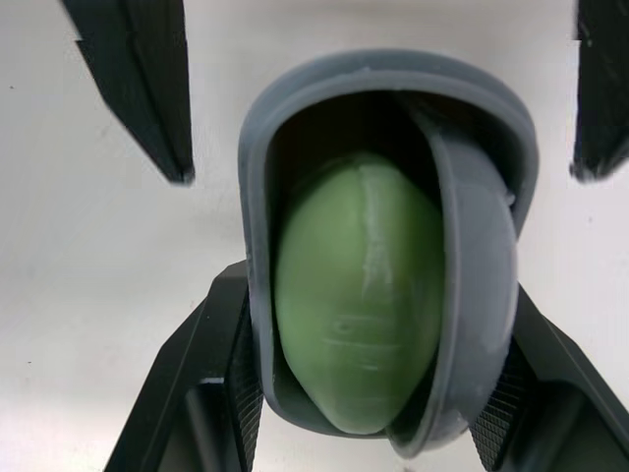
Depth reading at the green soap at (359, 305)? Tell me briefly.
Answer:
About 53 mm.
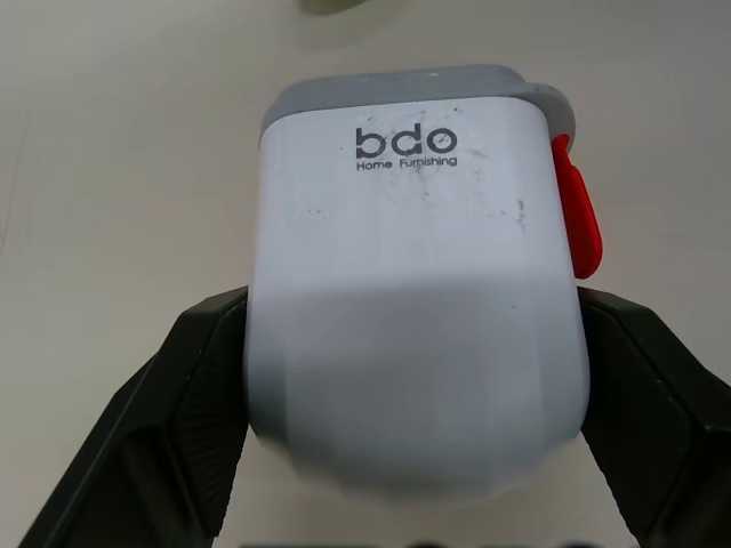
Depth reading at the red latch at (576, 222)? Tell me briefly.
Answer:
About 95 mm.
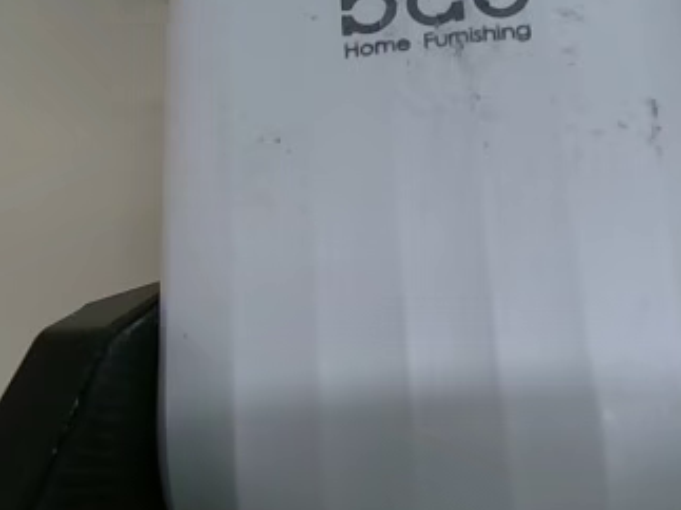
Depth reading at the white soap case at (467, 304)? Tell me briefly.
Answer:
About 73 mm.
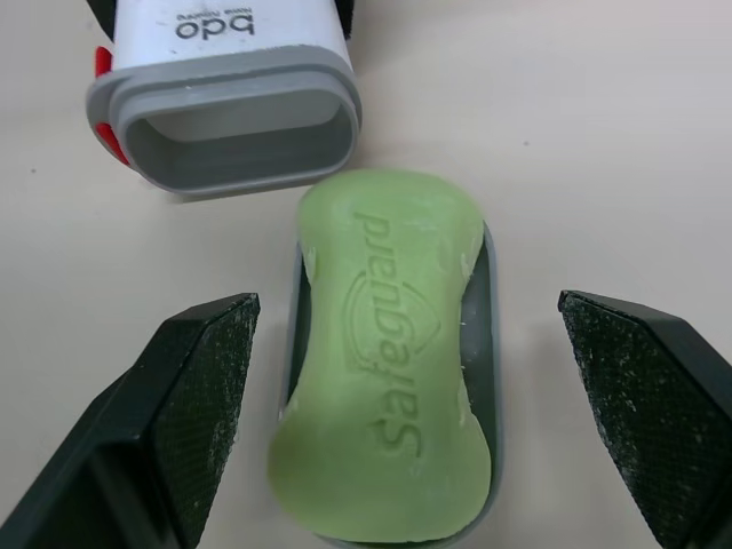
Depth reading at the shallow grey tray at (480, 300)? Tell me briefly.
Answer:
About 119 mm.
